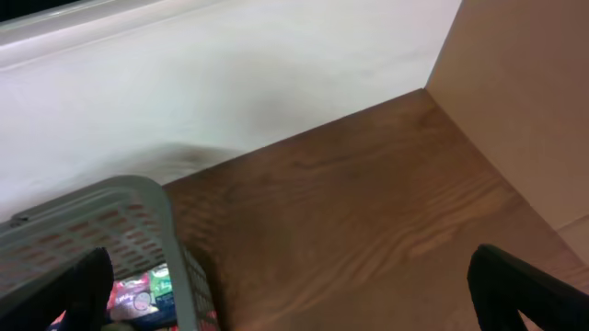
Give me the depth of the surface at [93, 55]. I need it in cm. Answer in a sentence.
Answer: The distance from the camera to the surface at [93, 55] is 39.2 cm.
Tell me how far into the scene the surface at [49, 110] sits, measured from the camera. I need it in cm. Answer in a sentence.
Answer: The camera's distance to the surface at [49, 110] comes out to 43.0 cm.
Compute the depth of the surface at [272, 288] in camera coordinates. I need it in cm. Answer in a sentence.
Answer: The surface at [272, 288] lies at roughly 54.7 cm from the camera.
How much farther from the camera is the surface at [363, 85] than the surface at [130, 53]? I need it in cm. Answer in a sentence.
Answer: The surface at [363, 85] is farther from the camera than the surface at [130, 53] by 25.1 cm.
